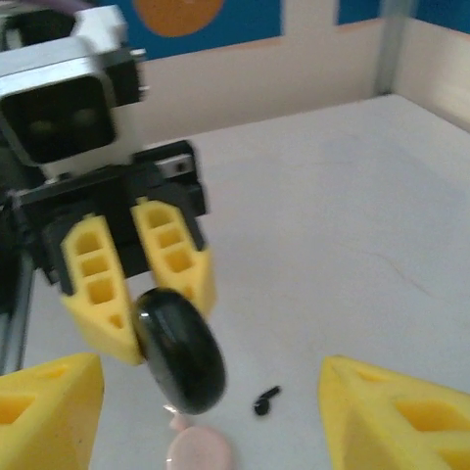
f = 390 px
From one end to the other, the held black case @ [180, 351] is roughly 4.6 cm.
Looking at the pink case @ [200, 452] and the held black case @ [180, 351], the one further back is the pink case.
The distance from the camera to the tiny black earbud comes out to 32.5 cm.
